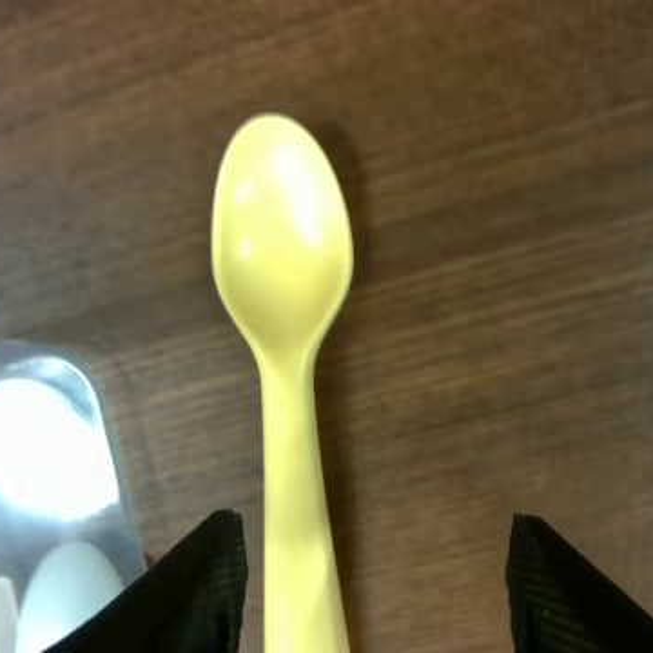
Could you work out the full three-part move from my fingertips to the yellow spoon at (282,238) in millimeters?
22 mm left, 33 mm up, 58 mm forward
